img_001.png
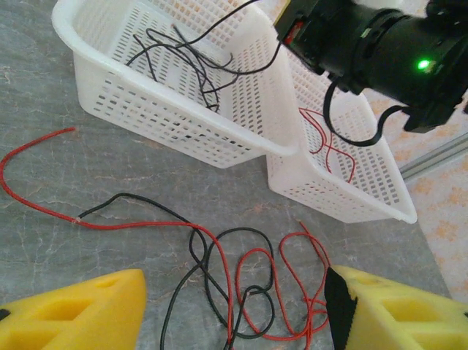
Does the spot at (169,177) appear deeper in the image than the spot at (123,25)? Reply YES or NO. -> NO
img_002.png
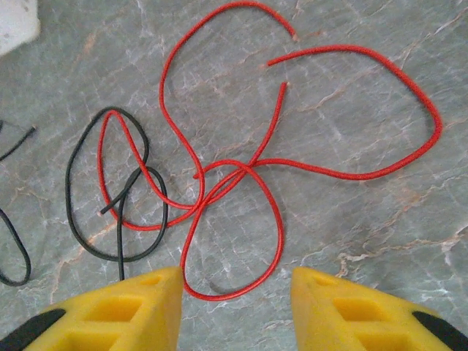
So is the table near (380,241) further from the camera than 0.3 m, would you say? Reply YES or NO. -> NO
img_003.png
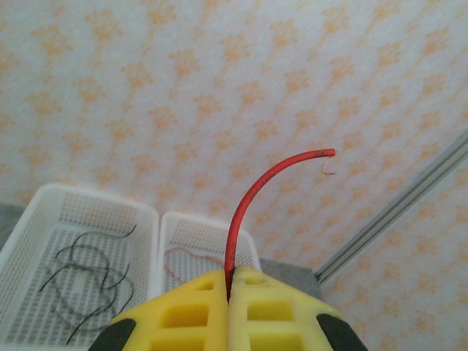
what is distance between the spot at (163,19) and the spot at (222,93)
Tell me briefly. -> That's roughly 0.168 m.
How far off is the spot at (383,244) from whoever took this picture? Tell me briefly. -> About 0.855 m from the camera.
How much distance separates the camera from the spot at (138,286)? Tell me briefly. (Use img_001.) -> It's roughly 0.090 m from the lens.
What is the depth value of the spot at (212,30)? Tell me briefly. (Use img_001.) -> Depth: 0.517 m.
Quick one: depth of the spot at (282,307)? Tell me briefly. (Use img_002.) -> Close to 0.160 m.
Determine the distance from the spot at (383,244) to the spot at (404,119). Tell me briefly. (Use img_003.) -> 0.387 m or so.
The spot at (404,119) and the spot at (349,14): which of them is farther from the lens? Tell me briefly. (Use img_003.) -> I think the spot at (404,119).
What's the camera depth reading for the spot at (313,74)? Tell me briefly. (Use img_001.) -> Around 0.602 m.
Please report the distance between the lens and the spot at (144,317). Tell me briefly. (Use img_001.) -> It's roughly 0.244 m from the lens.
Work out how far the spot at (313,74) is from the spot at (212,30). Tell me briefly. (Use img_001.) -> 0.230 m
